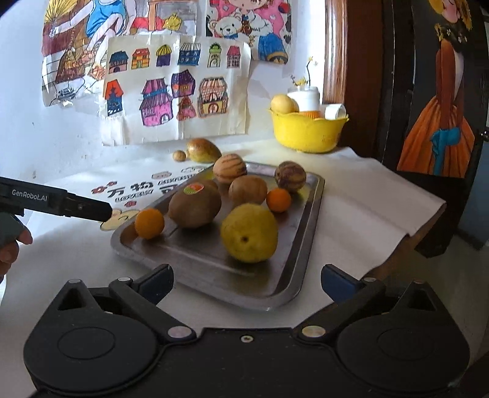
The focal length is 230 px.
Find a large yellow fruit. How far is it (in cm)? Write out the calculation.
Pixel: (250, 228)
Endpoints: (249, 203), (249, 263)
Size in pixels = 263 − 203 = 60 px
Real size ≈ 5.3 cm
Distance from the camera = focal length × real size ÷ size in pixels = 230 × 5.3 ÷ 60 = 20.3 cm
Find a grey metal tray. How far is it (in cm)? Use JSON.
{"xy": [199, 259], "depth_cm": 22.1}
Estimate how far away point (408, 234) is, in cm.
25.2
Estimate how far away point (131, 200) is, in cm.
32.2
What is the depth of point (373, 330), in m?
0.050
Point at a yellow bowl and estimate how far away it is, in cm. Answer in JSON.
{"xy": [298, 132], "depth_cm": 49.4}
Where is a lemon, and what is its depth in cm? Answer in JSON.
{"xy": [282, 104], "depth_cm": 47.5}
